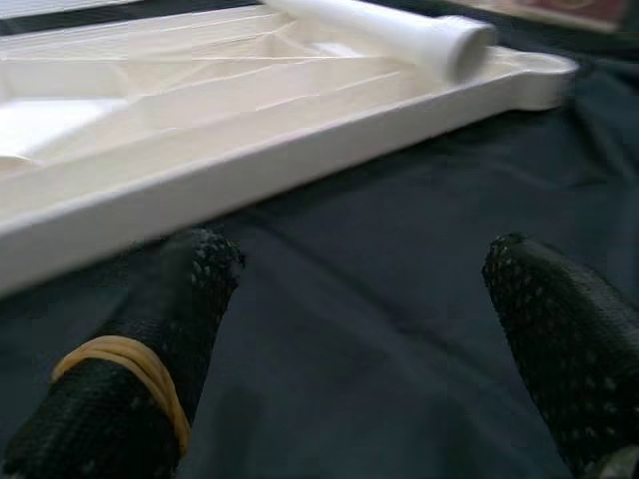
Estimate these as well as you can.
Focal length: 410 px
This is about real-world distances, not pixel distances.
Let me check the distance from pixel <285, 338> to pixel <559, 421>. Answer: 0.099 m
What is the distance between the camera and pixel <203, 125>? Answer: 0.202 m
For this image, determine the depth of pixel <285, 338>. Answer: 0.151 m
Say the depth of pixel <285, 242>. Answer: 0.189 m
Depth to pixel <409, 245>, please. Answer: 0.190 m
